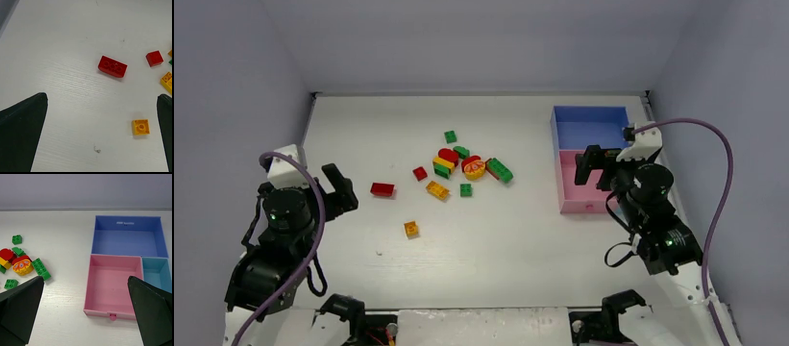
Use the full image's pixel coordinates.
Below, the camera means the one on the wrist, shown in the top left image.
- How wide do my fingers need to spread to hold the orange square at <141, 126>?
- About 3.6 cm.
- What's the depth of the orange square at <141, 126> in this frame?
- Somewhere near 42.5 cm.
